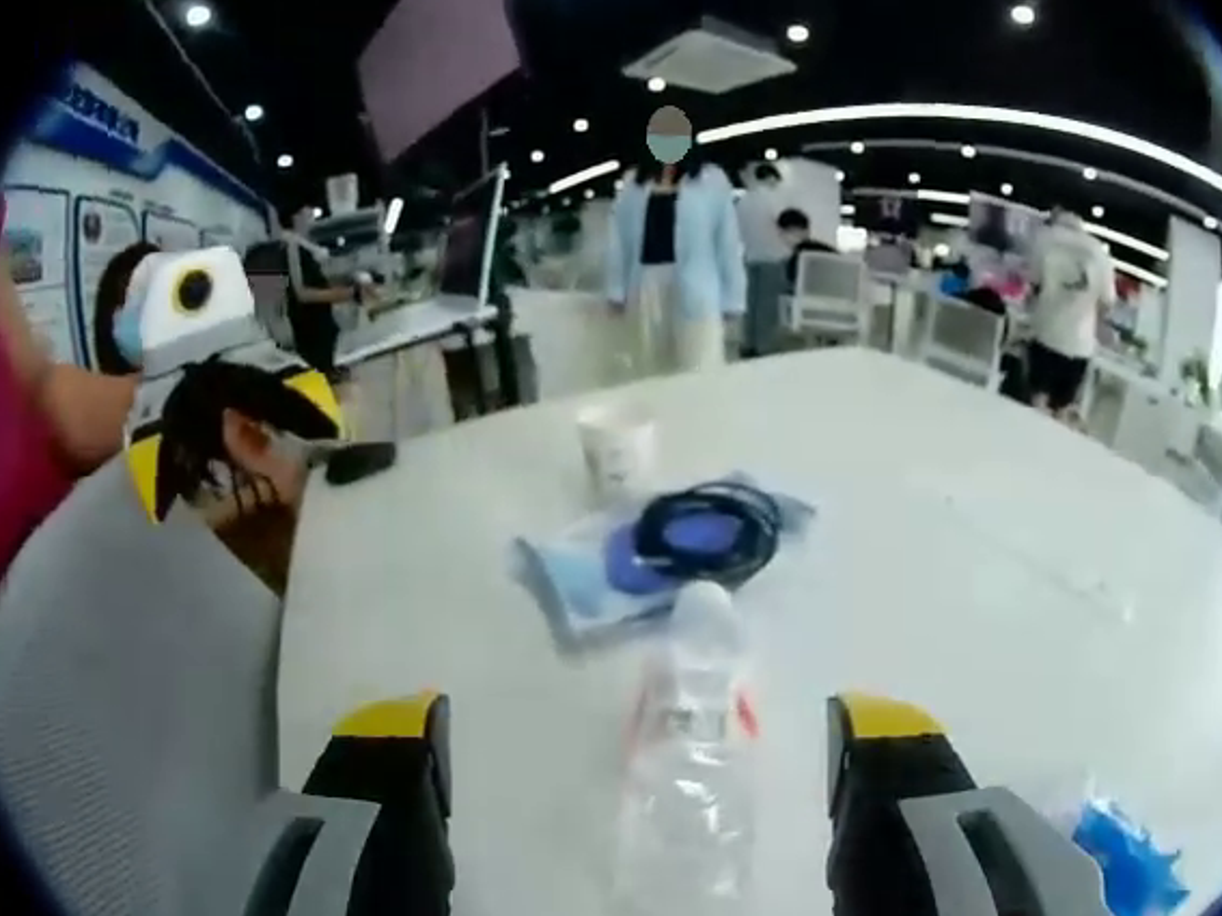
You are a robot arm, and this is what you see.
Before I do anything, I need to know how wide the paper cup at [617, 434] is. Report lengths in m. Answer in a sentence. The estimated width of the paper cup at [617, 434] is 0.059 meters.
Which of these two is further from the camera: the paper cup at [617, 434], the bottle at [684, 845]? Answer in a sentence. Comparing the bottle at [684, 845] and the paper cup at [617, 434], the more distant object is the paper cup.
